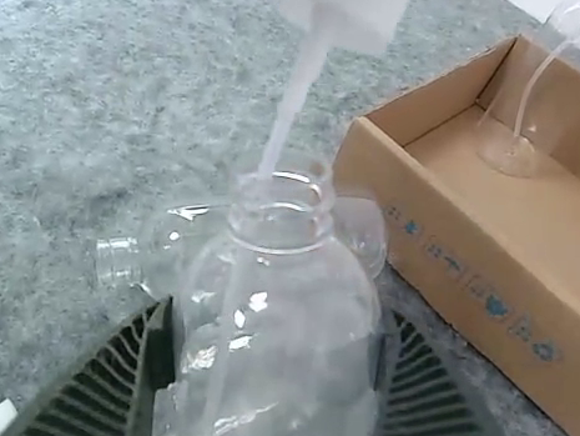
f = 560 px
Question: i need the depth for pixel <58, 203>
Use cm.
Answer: about 25 cm

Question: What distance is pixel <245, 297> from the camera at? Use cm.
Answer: about 12 cm

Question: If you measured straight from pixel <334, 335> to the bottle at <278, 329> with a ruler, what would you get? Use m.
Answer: about 0.01 m

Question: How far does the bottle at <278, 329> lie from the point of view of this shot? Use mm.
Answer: about 118 mm

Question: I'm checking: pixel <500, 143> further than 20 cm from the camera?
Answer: yes

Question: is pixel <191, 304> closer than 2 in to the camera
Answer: no

